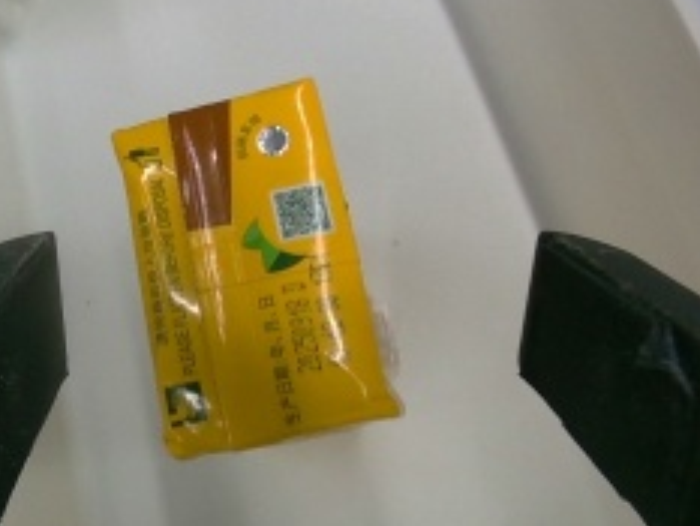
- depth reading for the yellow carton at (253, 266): 11 cm.
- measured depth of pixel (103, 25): 24 cm.
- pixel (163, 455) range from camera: 20 cm.
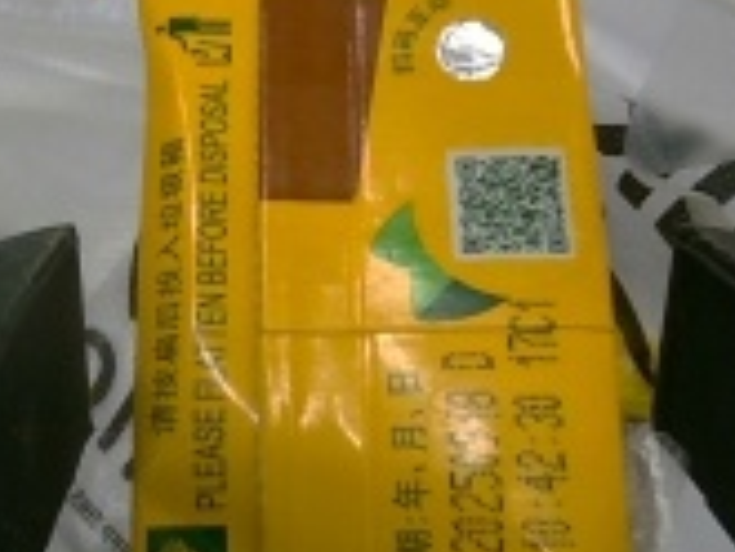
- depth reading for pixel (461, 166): 8 cm.
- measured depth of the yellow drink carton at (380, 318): 8 cm.
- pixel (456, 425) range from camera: 7 cm.
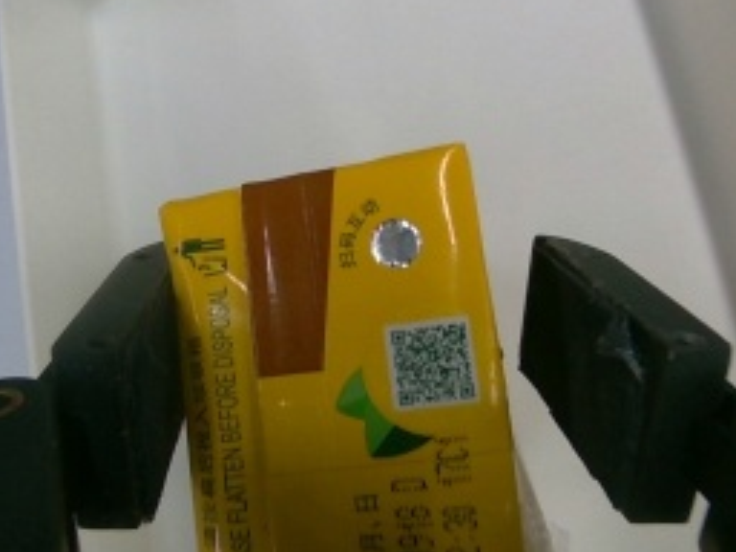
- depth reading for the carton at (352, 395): 7 cm.
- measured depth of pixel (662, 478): 7 cm.
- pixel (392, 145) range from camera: 19 cm.
